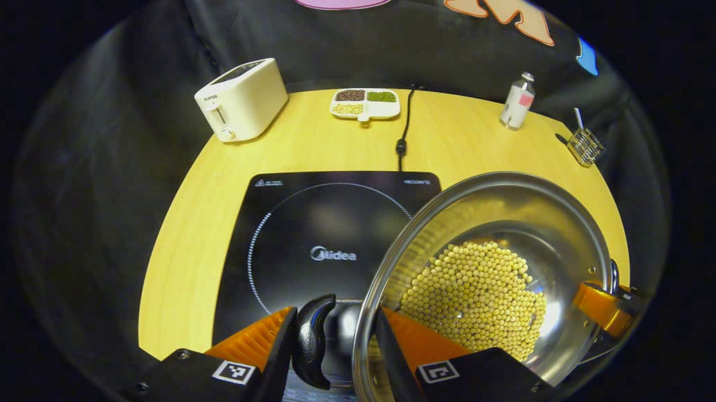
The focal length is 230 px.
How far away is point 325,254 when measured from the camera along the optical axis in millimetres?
227

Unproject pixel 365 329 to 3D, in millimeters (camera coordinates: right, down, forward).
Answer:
(7, 88, 113)

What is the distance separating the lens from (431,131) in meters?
0.43

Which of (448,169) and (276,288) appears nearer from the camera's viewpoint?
(276,288)

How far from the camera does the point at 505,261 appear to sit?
0.18 metres

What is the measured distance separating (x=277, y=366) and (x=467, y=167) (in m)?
0.41

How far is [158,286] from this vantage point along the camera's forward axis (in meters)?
0.23

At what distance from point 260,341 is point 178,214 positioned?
0.39m

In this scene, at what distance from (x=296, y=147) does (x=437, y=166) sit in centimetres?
26.5

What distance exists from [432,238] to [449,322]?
0.09 metres

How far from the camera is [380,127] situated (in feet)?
1.43

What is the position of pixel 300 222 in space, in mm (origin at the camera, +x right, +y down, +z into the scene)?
(-67, 28, 251)

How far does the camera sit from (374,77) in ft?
1.78

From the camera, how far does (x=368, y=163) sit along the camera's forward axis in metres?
0.37

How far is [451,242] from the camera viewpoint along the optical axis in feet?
0.61

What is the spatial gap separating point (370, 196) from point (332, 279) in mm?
120

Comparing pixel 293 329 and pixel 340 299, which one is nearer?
pixel 293 329

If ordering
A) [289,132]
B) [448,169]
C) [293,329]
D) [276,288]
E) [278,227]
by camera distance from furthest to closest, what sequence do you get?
[289,132] → [448,169] → [278,227] → [276,288] → [293,329]

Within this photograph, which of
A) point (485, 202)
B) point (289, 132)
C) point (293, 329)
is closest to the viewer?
point (293, 329)

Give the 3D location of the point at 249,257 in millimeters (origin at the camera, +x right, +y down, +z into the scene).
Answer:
(-124, 72, 225)

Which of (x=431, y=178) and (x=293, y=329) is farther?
(x=431, y=178)

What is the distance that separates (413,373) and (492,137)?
1.722ft

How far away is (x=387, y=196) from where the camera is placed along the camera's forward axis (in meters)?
0.27
